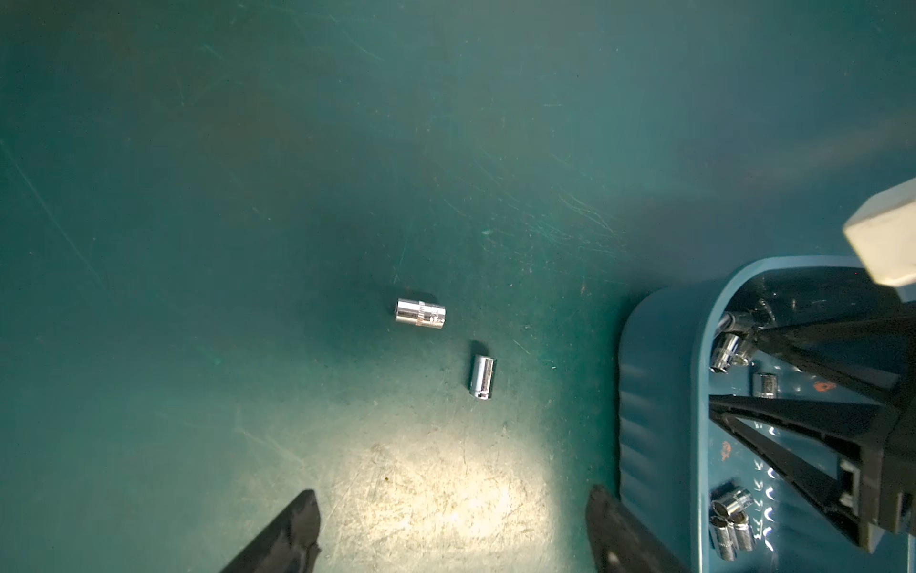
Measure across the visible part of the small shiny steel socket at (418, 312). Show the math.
Actual size ≈ 2.5 cm
Opposite edges: (395, 310), (444, 316)
Size in pixels = sqrt((444 - 395)^2 + (316 - 310)^2) = 49 px
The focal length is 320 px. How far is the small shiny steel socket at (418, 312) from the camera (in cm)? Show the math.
Distance from the camera = focal length * actual size / size in pixels = 320 * 2.5 / 49 = 16.3 cm
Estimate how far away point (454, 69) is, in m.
0.172
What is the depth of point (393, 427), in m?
0.166
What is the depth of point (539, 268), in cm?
18.7
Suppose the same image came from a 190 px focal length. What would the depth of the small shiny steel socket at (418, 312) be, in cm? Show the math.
Distance from the camera = focal length * actual size / size in pixels = 190 * 2.5 / 49 = 9.7 cm
